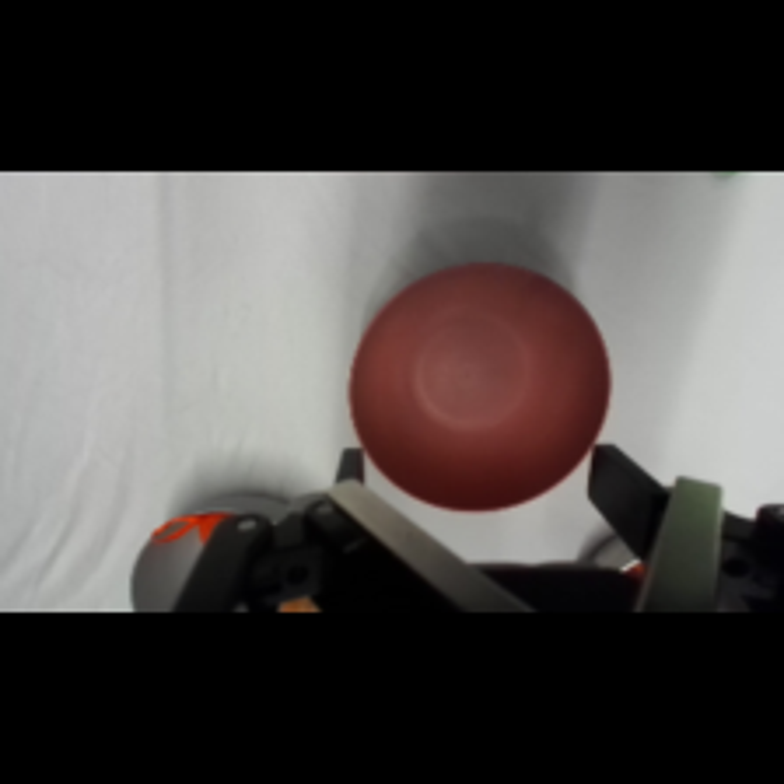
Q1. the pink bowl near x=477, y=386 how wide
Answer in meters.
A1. 0.175 m.

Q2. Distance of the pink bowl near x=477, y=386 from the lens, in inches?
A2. 13.4 in.

